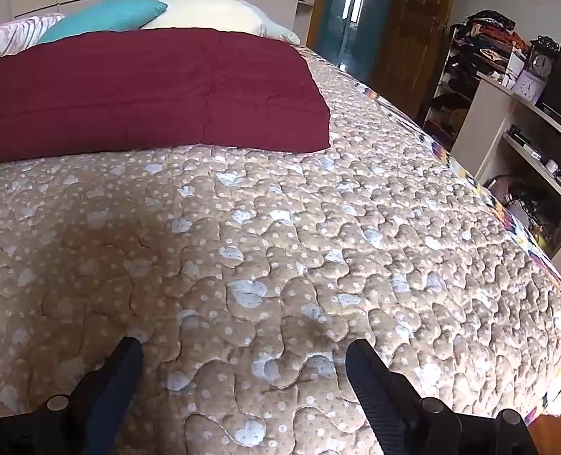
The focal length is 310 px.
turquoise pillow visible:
Yes.
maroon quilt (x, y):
(112, 97)
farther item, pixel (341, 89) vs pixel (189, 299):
pixel (341, 89)
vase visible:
No.
